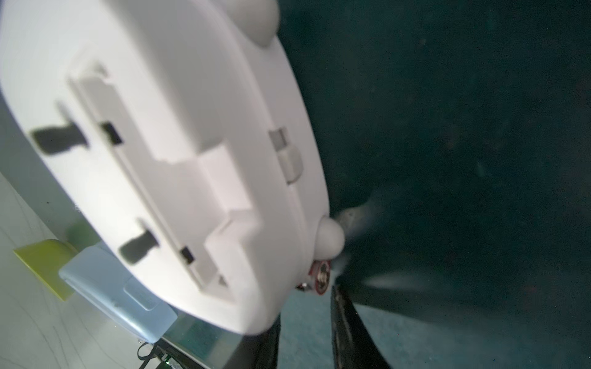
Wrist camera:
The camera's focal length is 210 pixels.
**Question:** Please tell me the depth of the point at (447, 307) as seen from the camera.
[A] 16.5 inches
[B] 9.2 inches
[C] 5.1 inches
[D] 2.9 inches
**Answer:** [D]

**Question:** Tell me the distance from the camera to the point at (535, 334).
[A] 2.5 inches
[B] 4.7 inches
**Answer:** [A]

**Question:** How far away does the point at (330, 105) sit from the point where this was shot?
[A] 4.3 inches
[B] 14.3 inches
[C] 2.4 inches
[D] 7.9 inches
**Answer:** [C]

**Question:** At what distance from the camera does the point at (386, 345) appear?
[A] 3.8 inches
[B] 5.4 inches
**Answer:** [A]

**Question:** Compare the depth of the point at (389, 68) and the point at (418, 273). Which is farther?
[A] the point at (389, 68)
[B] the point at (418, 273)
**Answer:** [B]

